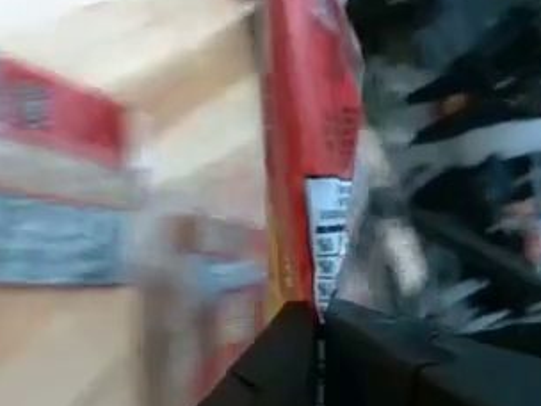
How far does the popcorn bag at 306,98 lie from the point of view of this shot?

approx. 108mm

Given point 219,364 and point 63,298, return the one farther from the camera.

point 219,364

Which of point 173,369 and point 520,337 is at the front, depth-wise?

point 173,369

Guess how far point 187,387 is from the lens.

approx. 364mm

Can you tell if point 31,138 is closer to the camera than point 246,57? (Y/N)

Y

